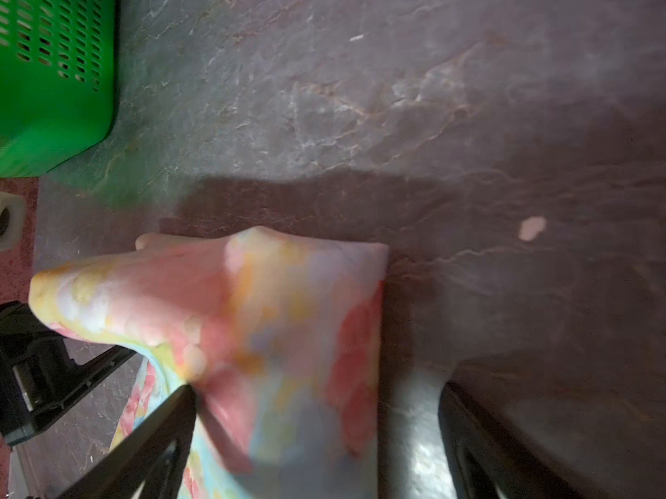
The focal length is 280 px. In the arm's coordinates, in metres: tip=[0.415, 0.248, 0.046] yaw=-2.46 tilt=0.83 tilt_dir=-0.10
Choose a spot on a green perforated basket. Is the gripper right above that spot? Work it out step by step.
Green perforated basket: pixel (30, 56)
Going straight down, the gripper lands at: (352, 375)
Offset right in the picture ≈ -0.232 m
Offset up in the picture ≈ 0.191 m
Picture right, in the arm's axes = (cos(yaw), sin(yaw)) = (cos(-2.46), sin(-2.46)) = (-0.777, -0.630)
Picture up, in the arm's axes = (-sin(yaw), cos(yaw)) = (0.630, -0.777)
Move = offset right · picture right + offset up · picture up = -0.232 · (-0.777, -0.630) + 0.191 · (0.630, -0.777) = (0.301, -0.002) m
Goal = tip + move = (0.415, 0.248) + (0.301, -0.002) = (0.716, 0.246) m
Length of the move = √(0.301² + (-0.002)²) = 0.301 m
Lined up (within 0.02 m)? 0.301 ≥ 0.02, so no
